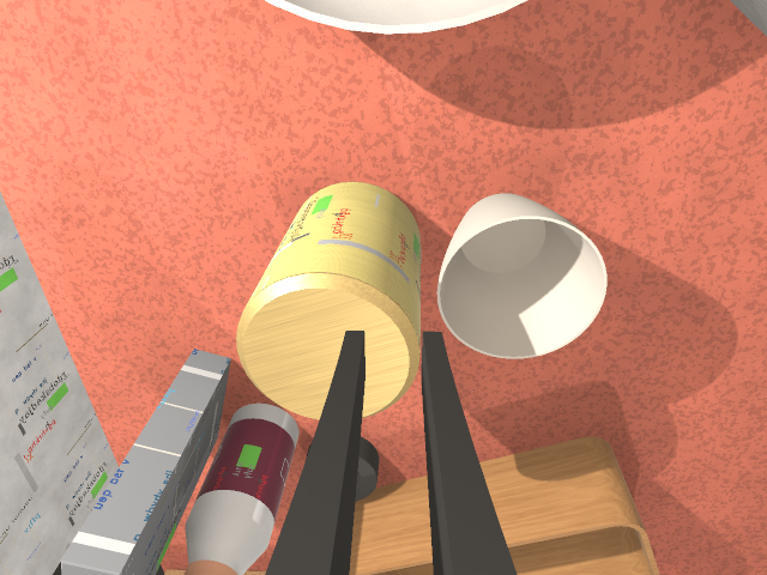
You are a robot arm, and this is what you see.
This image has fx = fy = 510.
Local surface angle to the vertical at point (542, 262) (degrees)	15 degrees
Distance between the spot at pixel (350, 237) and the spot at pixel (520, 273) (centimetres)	12 centimeters
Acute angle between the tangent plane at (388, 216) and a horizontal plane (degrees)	90 degrees
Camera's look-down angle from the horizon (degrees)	59 degrees
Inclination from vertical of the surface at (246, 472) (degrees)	0 degrees
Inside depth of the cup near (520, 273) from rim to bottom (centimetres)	6 centimeters
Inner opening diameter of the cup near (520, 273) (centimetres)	7 centimeters
